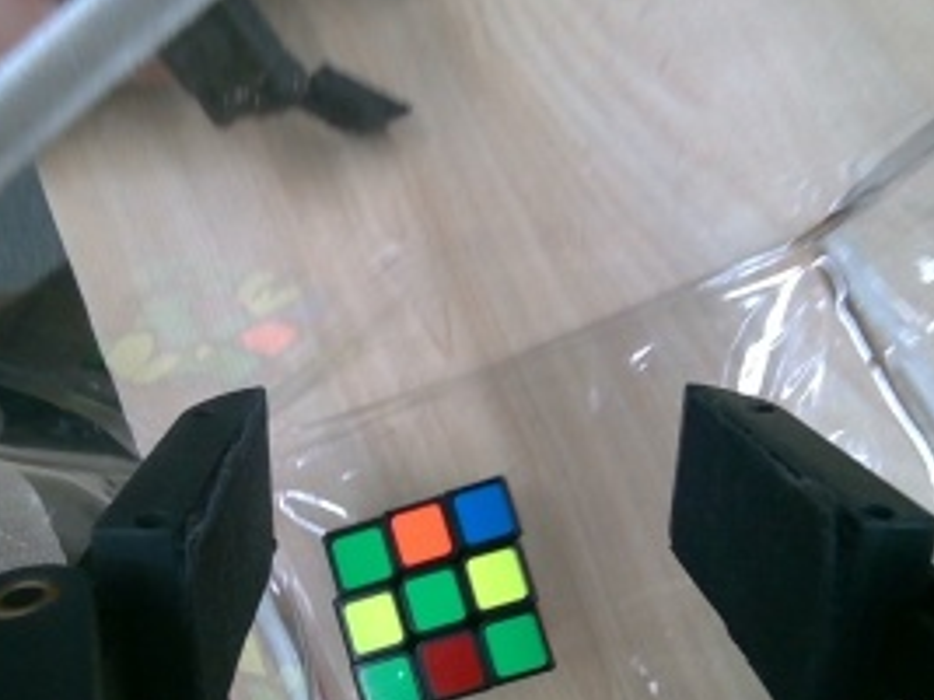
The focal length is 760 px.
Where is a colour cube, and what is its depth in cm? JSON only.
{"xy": [439, 607], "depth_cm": 21.6}
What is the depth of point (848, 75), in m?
0.29
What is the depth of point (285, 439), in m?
0.29
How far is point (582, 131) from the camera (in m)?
0.30
